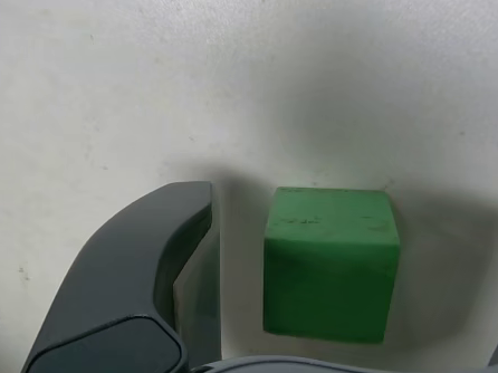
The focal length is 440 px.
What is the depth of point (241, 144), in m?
0.162
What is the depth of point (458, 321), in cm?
17.7
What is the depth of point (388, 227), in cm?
12.5
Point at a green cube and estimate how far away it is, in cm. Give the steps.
Location: (333, 264)
Endpoints: (264, 262), (396, 268)
Size in the image = √((396 - 264)² + (268 - 262)²) = 132 px
Physical size ≈ 3.5 cm
Depth = focal length × physical size / size in the image = 440 × 3.5 / 132 = 11.7 cm
